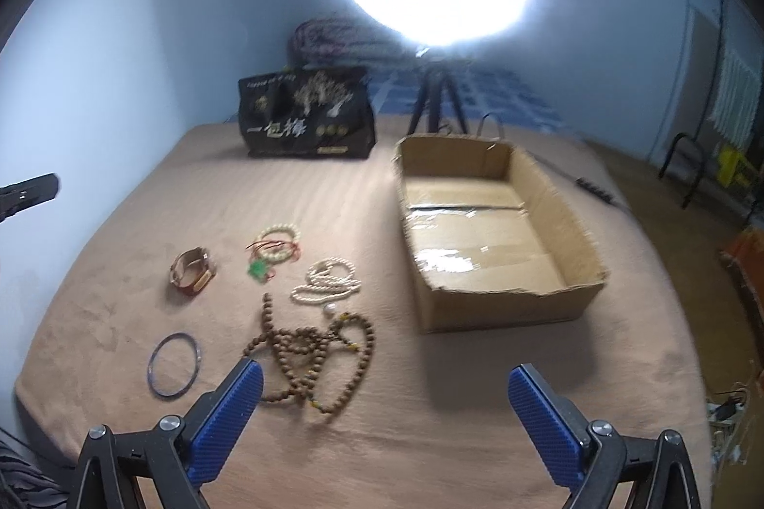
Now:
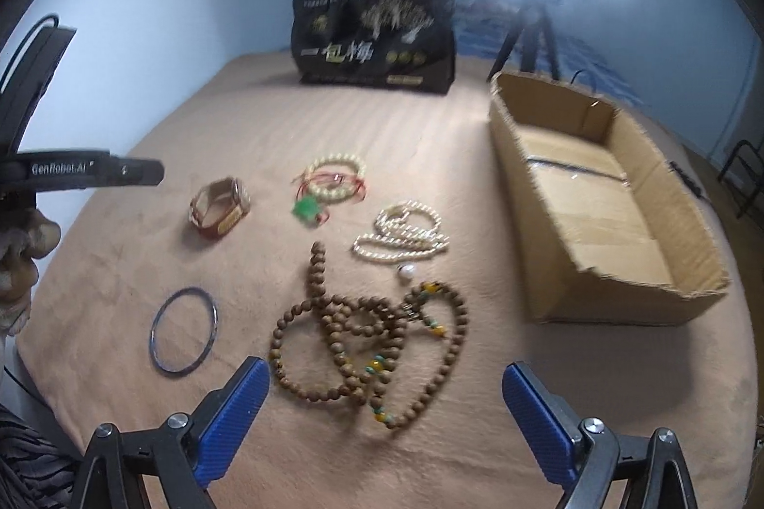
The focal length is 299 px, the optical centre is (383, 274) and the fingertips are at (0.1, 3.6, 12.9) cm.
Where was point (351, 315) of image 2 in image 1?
[293, 341]
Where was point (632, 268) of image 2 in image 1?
[516, 281]
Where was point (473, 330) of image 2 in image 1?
[380, 344]
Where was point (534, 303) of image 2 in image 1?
[423, 320]
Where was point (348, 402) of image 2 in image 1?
[295, 400]
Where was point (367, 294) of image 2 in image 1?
[302, 326]
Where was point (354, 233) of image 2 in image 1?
[293, 285]
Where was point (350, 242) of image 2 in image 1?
[290, 292]
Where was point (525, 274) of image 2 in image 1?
[417, 300]
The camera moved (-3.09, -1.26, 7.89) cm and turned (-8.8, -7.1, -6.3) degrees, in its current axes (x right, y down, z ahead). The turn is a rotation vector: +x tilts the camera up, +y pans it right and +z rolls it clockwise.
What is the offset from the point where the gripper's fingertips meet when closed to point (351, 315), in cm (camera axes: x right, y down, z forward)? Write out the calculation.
Same point in image 1: (293, 341)
Lens distortion: too large to triangulate
Depth by eye ≈ 18.1 cm
Right of the camera = (x − centre x) × depth ÷ focal length = (351 − 383) × 18.1 ÷ 299 = -1.9 cm
Down from the camera = (y − centre y) × depth ÷ focal length = (315 − 274) × 18.1 ÷ 299 = 2.5 cm
Offset = (right, down, depth) − fingertips = (-1.9, 2.5, 18.1) − (0.1, 3.6, 12.9) = (-2.0, -1.1, 5.2) cm
Between the fingers? no
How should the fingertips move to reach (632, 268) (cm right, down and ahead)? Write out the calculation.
Same point in image 1: (516, 281)
Lens distortion: too large to triangulate
Depth by eye ≈ 17.7 cm
Right of the camera ≈ 20.0 cm
Down from the camera ≈ -0.5 cm
Offset = (right, down, depth) − fingertips = (20.0, -0.5, 17.7) − (0.1, 3.6, 12.9) = (19.9, -4.1, 4.8) cm
Between the fingers? no
